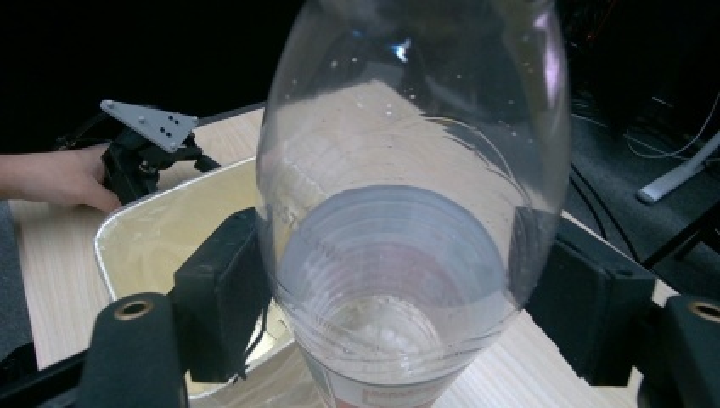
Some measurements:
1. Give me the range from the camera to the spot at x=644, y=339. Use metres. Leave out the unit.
0.067
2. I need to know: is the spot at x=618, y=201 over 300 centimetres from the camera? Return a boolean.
False
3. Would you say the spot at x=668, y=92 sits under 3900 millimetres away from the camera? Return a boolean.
True
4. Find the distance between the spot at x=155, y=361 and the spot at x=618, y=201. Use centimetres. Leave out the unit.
181.5
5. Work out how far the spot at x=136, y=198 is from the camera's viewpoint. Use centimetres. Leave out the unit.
37.5
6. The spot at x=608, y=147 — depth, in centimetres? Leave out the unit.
176.5
